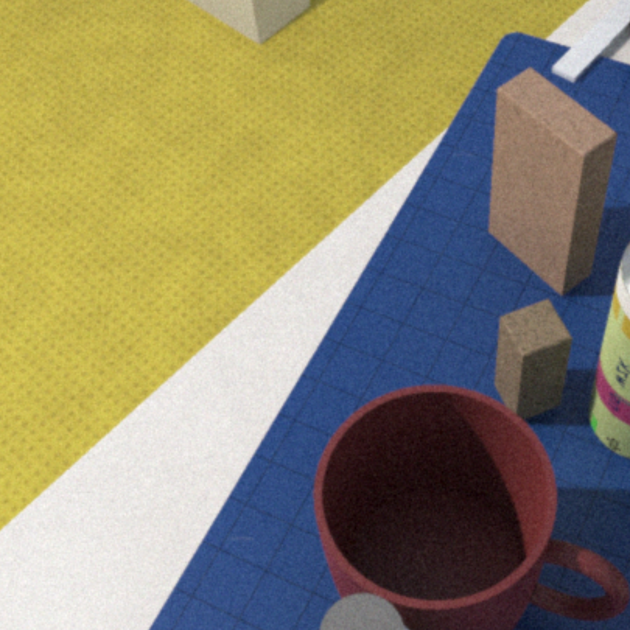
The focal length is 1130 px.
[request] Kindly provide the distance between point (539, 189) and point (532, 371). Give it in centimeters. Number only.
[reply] 9.9
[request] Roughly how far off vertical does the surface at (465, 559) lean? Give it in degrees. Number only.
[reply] 90
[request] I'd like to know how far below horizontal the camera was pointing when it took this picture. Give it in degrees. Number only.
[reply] 56
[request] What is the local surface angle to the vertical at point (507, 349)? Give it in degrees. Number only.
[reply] 0
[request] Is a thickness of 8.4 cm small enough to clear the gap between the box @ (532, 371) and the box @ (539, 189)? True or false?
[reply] false
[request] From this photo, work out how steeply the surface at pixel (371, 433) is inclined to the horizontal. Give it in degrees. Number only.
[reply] 89
